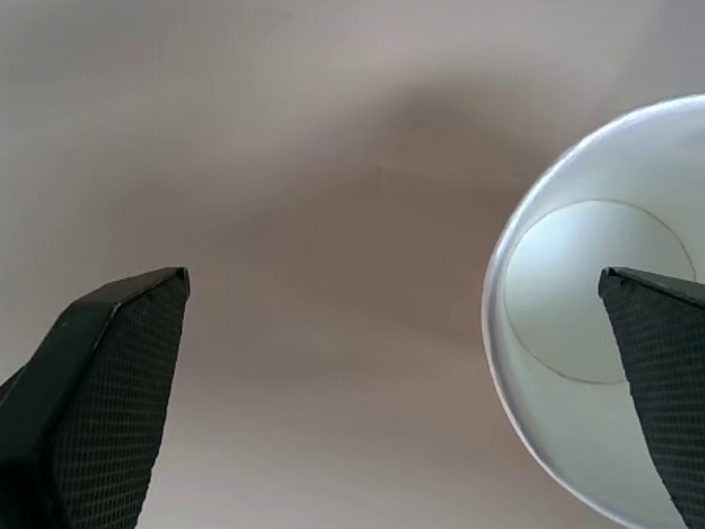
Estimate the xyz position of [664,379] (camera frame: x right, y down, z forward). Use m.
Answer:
(0.043, 0.016, 0.088)

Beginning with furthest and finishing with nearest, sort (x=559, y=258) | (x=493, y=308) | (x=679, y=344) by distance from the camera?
(x=559, y=258) > (x=493, y=308) > (x=679, y=344)

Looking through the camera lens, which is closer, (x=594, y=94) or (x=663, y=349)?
(x=663, y=349)

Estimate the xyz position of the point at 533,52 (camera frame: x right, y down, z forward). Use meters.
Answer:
(0.055, -0.065, 0.189)

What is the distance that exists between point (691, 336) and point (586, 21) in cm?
13.8

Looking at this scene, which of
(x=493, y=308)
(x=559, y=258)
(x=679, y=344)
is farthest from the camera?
(x=559, y=258)

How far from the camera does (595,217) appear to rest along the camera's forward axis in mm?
182

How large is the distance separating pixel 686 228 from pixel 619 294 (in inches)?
3.29

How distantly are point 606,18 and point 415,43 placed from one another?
58 mm

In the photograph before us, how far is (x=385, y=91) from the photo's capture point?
7.71 inches

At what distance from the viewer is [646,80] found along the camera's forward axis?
0.18 meters

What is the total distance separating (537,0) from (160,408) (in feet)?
0.54

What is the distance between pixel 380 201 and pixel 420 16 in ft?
0.20

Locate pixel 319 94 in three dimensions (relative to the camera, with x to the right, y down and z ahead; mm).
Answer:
(-11, -55, 199)

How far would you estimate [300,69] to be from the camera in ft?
0.65

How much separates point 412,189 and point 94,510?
0.15 meters

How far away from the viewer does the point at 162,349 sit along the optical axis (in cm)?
9.1

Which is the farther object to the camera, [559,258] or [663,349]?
[559,258]

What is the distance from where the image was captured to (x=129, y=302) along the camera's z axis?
0.253 ft

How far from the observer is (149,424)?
0.279 ft

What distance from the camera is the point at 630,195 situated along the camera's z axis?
0.558ft

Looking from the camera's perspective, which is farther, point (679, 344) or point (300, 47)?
point (300, 47)

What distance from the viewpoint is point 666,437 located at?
0.09 meters
